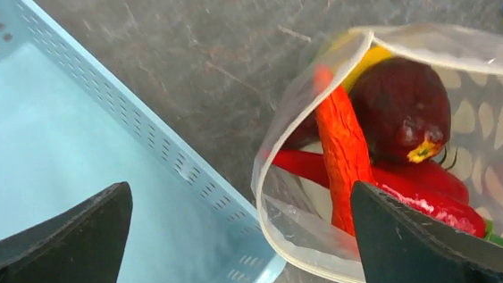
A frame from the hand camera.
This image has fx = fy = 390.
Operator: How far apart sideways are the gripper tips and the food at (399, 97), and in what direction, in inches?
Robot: Probably 4.3 inches right.
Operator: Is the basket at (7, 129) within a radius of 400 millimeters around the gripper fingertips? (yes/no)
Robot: Yes
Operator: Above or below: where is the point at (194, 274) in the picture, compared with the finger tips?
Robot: The point at (194, 274) appears below the finger tips in the picture.
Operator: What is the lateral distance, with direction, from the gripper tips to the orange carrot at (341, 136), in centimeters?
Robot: Approximately 5.4 centimeters right.
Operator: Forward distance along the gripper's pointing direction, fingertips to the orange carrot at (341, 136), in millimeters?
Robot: Roughly 56 millimeters.
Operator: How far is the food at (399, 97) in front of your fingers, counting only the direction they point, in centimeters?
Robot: Around 11.6 centimeters forward.
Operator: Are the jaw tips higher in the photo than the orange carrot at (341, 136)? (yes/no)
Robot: No.
